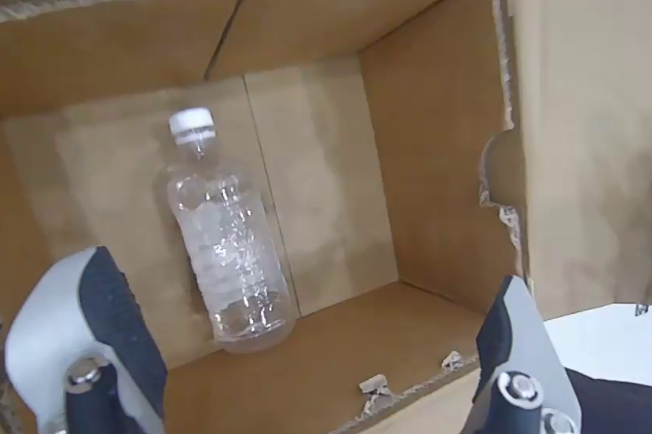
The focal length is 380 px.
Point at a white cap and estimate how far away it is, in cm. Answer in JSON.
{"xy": [192, 123], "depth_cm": 25.4}
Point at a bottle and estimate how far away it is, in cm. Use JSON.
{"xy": [217, 206], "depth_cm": 28.7}
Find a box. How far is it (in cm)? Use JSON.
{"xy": [440, 126], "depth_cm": 28.3}
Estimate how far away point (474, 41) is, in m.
0.232
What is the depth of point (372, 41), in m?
0.302
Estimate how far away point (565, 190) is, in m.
0.242
